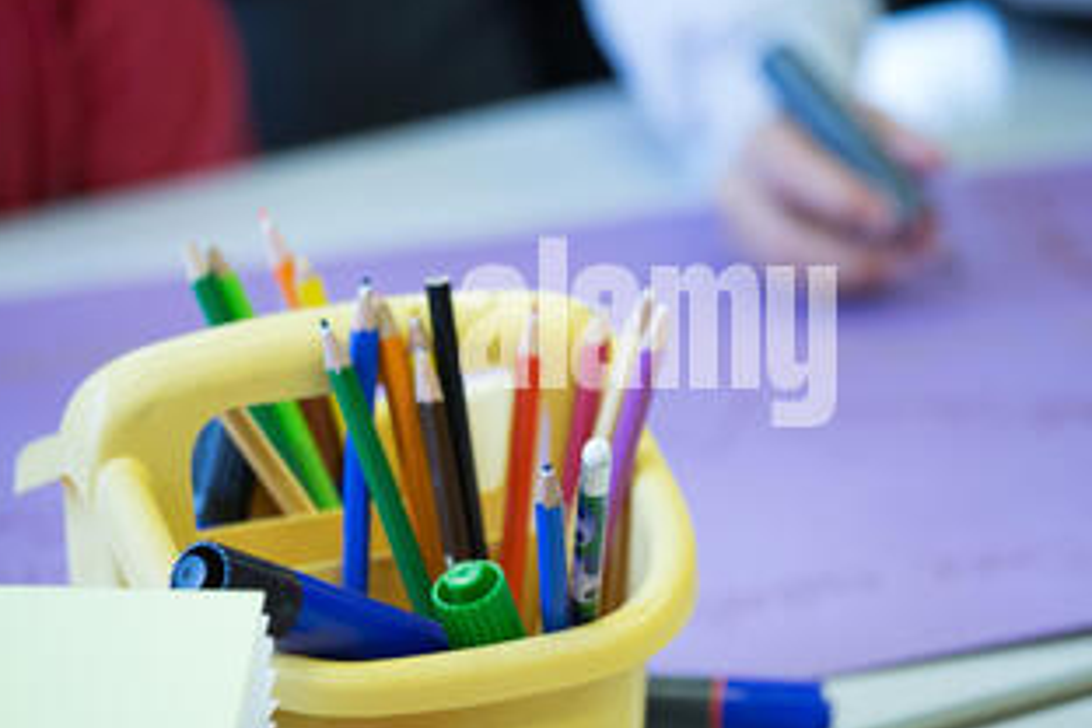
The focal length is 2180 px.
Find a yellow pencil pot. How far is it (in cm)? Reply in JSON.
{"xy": [376, 698], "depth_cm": 54.9}
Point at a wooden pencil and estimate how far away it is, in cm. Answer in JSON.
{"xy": [628, 463], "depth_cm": 60.6}
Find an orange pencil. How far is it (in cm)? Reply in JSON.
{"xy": [523, 456], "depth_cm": 61.6}
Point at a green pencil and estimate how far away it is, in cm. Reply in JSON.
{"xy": [376, 474], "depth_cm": 58.2}
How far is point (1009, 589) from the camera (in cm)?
79.2
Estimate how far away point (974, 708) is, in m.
0.727
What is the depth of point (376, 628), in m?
0.556
